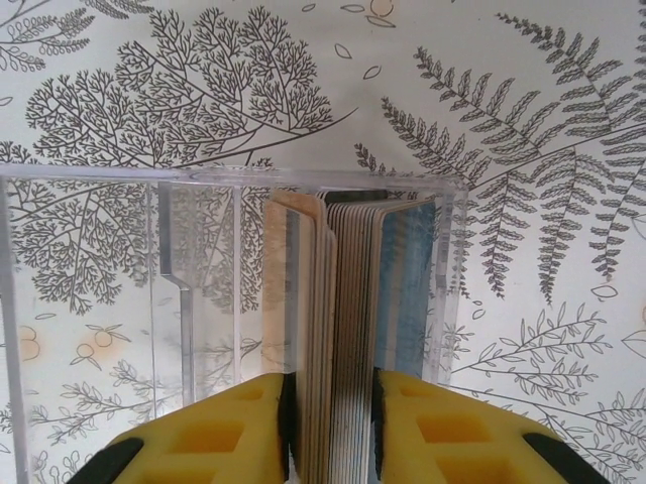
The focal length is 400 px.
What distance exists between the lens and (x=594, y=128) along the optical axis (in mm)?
135

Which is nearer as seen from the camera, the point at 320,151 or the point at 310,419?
the point at 310,419

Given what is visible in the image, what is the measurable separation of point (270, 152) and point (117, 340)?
94mm

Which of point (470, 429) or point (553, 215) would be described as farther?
point (553, 215)

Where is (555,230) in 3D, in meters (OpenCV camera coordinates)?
(0.083, -0.004, 0.141)

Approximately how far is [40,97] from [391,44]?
4.94 inches

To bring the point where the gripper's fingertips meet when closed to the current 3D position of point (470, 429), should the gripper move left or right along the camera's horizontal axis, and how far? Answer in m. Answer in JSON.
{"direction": "right", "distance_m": 0.024}

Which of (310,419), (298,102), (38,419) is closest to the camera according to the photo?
(310,419)

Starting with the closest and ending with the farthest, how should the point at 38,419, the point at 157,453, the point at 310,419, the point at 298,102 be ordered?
the point at 157,453 < the point at 310,419 < the point at 298,102 < the point at 38,419

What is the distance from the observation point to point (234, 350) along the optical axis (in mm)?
152

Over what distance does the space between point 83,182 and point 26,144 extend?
0.024 metres

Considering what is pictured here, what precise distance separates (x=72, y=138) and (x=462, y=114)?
140 mm

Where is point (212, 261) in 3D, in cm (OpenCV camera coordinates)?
(-4.2, 0.7, 14.7)

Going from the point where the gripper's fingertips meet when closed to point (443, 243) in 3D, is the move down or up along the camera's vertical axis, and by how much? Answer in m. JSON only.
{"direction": "up", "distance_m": 0.035}

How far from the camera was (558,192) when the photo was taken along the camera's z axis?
0.456 ft

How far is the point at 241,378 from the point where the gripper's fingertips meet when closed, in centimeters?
7.2

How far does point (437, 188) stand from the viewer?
0.460ft

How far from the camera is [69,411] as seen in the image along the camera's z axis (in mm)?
159

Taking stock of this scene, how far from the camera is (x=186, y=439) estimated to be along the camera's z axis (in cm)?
6.5

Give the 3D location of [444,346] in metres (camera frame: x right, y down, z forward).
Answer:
(0.045, 0.040, 0.149)

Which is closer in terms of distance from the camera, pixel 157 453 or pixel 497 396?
pixel 157 453

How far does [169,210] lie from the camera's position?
0.473ft

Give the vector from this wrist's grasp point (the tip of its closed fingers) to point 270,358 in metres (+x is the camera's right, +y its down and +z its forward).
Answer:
(-0.023, 0.009, 0.057)

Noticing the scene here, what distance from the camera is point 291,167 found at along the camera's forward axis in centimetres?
14.1

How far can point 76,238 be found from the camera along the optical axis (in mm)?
147

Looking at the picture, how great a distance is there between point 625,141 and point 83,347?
0.706 feet

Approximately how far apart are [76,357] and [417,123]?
158mm
